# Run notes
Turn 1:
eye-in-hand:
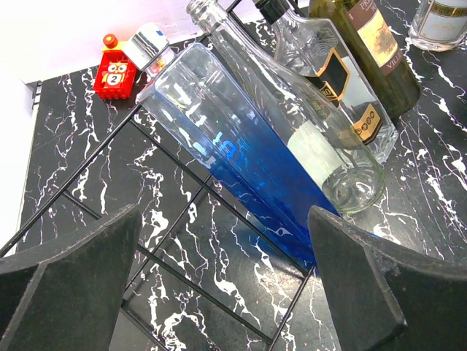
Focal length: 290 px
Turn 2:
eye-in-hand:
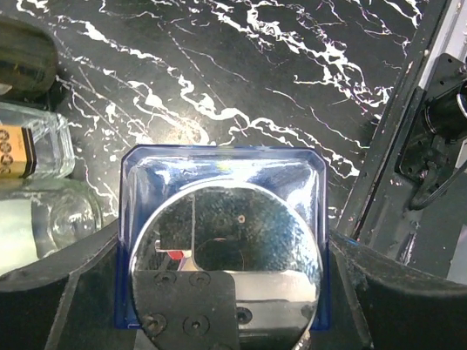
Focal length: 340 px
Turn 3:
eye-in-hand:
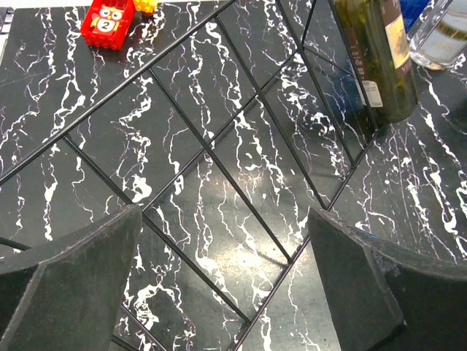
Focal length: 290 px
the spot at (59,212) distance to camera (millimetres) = 382
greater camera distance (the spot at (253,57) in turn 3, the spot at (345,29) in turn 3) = spot at (253,57) in turn 3
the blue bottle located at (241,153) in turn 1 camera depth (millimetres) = 257
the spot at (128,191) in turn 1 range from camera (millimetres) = 466
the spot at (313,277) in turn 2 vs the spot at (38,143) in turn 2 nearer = spot at (313,277) in turn 2
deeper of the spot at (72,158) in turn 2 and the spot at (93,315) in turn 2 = spot at (72,158) in turn 2
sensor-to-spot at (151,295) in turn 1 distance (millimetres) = 382
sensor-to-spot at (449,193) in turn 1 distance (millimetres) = 384
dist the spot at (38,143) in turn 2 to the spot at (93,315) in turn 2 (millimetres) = 258
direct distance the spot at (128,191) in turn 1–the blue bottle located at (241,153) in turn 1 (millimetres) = 276
